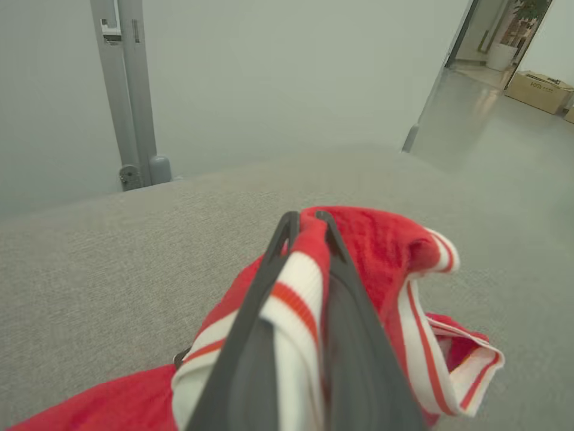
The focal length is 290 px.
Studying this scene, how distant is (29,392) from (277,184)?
0.28m

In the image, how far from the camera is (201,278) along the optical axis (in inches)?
9.40

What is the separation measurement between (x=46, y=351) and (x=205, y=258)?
0.12m

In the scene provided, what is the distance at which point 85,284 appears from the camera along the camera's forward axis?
215mm

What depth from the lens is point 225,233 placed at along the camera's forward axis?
28.6cm

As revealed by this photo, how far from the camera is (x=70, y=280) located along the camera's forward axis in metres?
0.22

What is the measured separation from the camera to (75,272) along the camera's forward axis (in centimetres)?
22.2

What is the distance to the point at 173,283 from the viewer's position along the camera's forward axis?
0.23m

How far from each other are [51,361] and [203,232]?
0.14 meters

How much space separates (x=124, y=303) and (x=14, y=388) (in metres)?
0.07

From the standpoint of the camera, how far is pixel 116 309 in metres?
0.20

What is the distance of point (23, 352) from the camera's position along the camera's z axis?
17.6 centimetres

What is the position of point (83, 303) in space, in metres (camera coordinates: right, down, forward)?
(-0.140, 0.061, 0.204)

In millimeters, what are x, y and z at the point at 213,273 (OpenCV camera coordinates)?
(-61, 48, 246)

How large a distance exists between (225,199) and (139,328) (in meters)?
0.16

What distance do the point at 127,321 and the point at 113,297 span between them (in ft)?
0.08

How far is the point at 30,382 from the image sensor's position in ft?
0.54

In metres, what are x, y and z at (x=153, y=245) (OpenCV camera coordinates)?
(-0.112, 0.025, 0.250)
